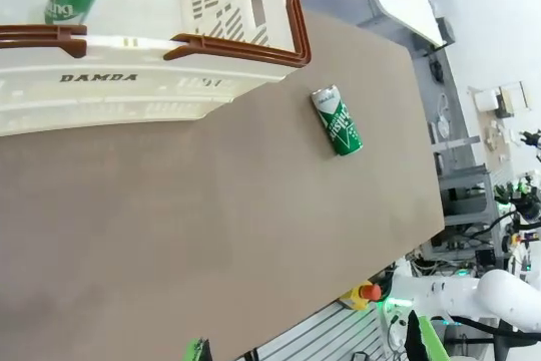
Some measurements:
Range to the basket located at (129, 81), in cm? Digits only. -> 28.8
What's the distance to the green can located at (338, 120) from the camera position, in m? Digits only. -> 0.716
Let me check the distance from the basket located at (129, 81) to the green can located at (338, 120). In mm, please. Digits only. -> 495
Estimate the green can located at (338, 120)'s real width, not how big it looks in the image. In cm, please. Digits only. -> 6.2
